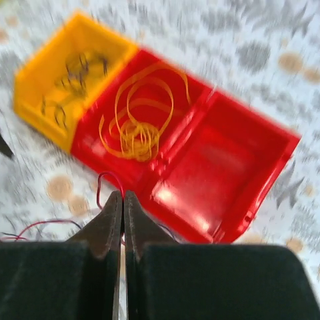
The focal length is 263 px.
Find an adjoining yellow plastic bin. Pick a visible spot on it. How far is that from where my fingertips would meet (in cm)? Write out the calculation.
Where the fingertips would meet: at (123, 196), depth ~ 14.9 cm
Adjoining yellow plastic bin: at (40, 80), depth ~ 40.5 cm
Ahead = object depth - fingertip depth = 40.5 - 14.9 = 25.6 cm
Right of the fingertips ~ -13.2 cm
Down from the fingertips ~ -14.7 cm
Total distance = sqrt(ahead**2 + right**2 + down**2) = sqrt(25.6**2 + (-13.2)**2 + (-14.7)**2) = 32.3 cm
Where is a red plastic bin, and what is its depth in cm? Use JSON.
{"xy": [233, 173], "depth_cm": 38.4}
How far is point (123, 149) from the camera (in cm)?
40.1
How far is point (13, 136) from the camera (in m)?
0.432
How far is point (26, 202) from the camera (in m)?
0.398
